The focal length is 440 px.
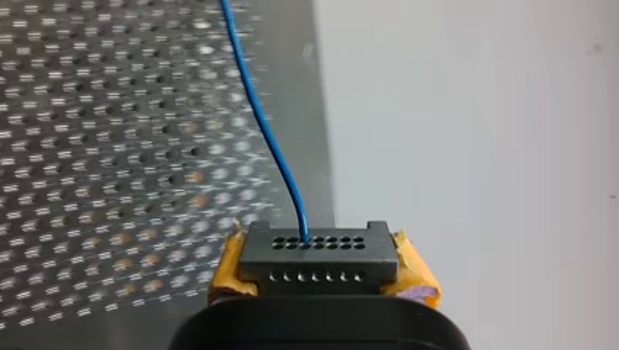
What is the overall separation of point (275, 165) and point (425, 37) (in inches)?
6.90

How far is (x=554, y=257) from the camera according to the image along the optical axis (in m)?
0.422

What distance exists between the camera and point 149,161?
1.126 ft

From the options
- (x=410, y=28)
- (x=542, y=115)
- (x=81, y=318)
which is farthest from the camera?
(x=542, y=115)

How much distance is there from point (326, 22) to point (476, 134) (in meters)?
0.168

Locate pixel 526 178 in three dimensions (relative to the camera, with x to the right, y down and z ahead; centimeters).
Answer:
(20.0, -0.8, 41.1)

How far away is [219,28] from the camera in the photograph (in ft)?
1.153

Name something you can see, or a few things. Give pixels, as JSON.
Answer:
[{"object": "black connector", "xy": [317, 247]}, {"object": "blue cable", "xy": [263, 124]}]

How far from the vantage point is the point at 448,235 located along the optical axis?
15.84 inches

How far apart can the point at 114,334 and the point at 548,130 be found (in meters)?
0.414

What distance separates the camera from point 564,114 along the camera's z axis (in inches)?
16.30

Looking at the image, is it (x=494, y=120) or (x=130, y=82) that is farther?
(x=494, y=120)

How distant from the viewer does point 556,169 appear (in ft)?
1.362

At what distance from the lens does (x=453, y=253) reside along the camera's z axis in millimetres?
404

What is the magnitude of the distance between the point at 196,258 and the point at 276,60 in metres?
0.173

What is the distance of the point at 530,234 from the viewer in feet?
1.363

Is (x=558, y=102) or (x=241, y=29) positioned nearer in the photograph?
(x=241, y=29)

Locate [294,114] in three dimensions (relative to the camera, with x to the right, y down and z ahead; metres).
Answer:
(-0.014, -0.060, 0.362)
